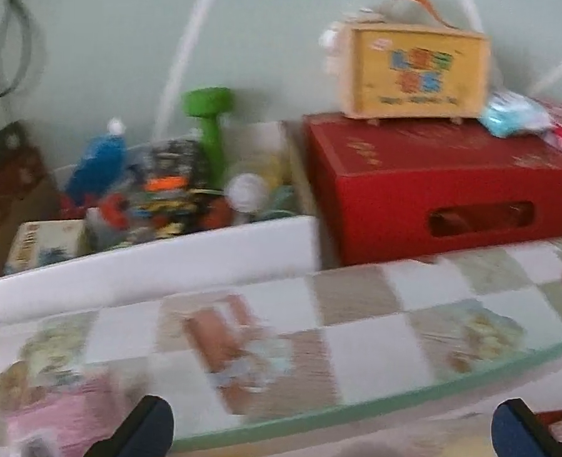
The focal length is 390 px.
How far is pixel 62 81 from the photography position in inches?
20.24

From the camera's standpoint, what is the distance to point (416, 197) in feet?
1.23

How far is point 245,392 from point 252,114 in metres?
0.45

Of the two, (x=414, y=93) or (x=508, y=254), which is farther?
(x=414, y=93)

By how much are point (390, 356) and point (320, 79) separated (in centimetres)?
44.9

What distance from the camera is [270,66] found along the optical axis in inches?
21.33

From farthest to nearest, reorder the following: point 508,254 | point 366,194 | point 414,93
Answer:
point 414,93, point 366,194, point 508,254

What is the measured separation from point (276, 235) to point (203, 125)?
28.0cm

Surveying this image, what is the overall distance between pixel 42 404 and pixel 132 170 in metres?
0.41

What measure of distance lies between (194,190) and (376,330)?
324mm

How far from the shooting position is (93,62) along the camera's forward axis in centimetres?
50.8

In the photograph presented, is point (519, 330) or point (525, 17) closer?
point (519, 330)

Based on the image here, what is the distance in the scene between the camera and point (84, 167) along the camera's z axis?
1.665ft

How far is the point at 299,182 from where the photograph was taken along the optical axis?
1.312 feet

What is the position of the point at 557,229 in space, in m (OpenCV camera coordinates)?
(0.339, -0.011, 0.390)

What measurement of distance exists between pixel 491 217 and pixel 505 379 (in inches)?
9.67

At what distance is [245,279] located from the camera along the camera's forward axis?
13.21 inches

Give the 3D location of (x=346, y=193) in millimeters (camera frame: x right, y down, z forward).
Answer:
(63, -35, 370)

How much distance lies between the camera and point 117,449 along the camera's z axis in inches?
2.86

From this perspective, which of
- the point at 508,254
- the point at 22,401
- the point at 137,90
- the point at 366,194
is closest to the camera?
the point at 22,401

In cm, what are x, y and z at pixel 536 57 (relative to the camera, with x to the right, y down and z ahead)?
(44.0, -33.1, 53.4)

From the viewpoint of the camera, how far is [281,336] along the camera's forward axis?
25.7 cm

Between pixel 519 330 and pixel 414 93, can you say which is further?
pixel 414 93
